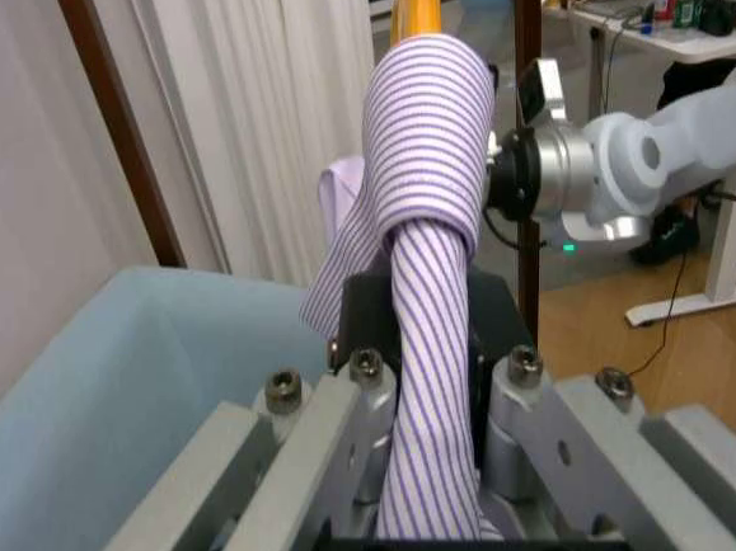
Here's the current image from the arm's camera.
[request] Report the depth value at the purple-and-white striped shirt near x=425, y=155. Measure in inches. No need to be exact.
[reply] 4 inches
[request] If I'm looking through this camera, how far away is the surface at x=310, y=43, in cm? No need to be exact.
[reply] 101 centimetres
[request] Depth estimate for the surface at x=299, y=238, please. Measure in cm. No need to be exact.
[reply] 117 centimetres
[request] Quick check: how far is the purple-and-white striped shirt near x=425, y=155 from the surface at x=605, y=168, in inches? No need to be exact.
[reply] 13 inches
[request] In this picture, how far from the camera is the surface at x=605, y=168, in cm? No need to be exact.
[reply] 38 centimetres
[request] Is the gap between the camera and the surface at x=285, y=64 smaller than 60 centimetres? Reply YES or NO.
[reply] NO
